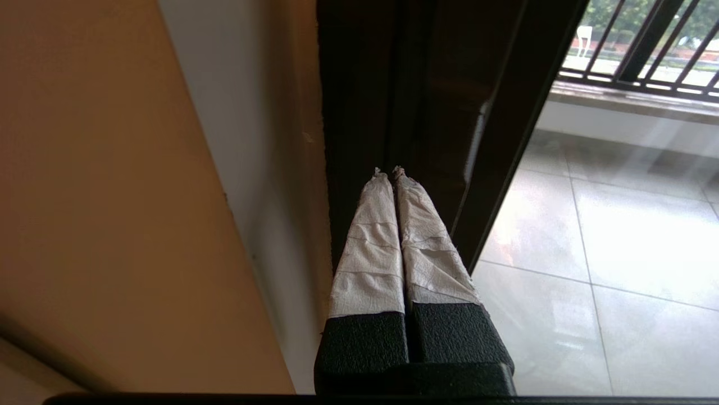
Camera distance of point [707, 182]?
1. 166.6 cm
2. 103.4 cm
1.
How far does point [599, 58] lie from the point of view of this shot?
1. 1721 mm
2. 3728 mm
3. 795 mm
1.
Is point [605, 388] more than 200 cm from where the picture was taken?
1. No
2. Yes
1.
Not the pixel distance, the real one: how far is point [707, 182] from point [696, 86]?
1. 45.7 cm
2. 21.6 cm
1.
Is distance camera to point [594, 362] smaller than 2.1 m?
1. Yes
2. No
1.
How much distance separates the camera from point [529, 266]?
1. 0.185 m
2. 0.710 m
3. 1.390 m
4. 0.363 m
3.
